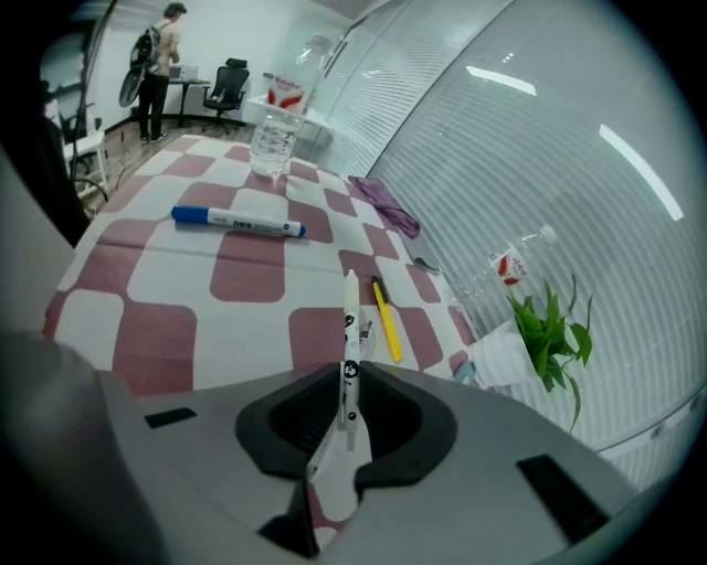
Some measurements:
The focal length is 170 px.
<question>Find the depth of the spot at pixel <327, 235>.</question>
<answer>0.228 m</answer>
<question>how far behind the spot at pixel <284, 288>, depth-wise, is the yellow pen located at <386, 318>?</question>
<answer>0.037 m</answer>
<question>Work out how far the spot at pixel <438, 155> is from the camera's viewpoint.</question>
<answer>0.410 m</answer>
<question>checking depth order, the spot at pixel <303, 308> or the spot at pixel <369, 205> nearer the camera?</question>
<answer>the spot at pixel <303, 308></answer>
